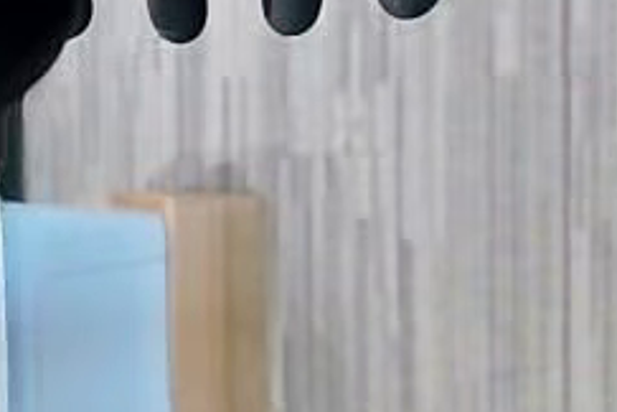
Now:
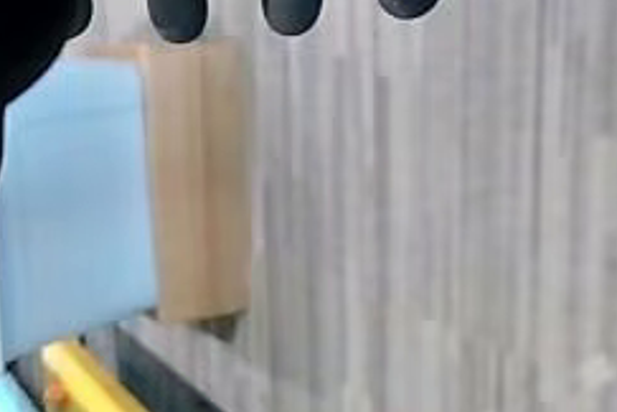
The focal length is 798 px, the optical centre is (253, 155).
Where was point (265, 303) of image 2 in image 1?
out of view
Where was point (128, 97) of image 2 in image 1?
[151, 249]
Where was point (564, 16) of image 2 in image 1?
[590, 202]
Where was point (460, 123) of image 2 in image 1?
[487, 297]
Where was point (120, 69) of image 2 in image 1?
[144, 221]
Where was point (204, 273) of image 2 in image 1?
out of view
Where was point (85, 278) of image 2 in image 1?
out of view
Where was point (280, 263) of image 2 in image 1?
out of view
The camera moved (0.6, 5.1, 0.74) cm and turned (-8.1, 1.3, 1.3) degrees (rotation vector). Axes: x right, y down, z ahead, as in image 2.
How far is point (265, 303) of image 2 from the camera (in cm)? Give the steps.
Same point in image 1: out of view, so can't triangulate
Depth: about 110.2 cm
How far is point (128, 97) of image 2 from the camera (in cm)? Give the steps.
Same point in image 1: (151, 249)
Lens distortion: small
With the camera's turn undone = (151, 249) rotated by (8.1, -1.3, -1.3) degrees = (134, 138)
Parallax in y = 138 - 97 = 41 px
Pixels from centre = 138 - 155 = -17 px
Depth = (focal length * move down - pixels from centre * move ahead) / parallax = (798 * 5.1 - (-17) * 0.74) / 41 = (4069.8 - (-12.58)) / 41 = 4082.38 / 41 = 99.6 cm
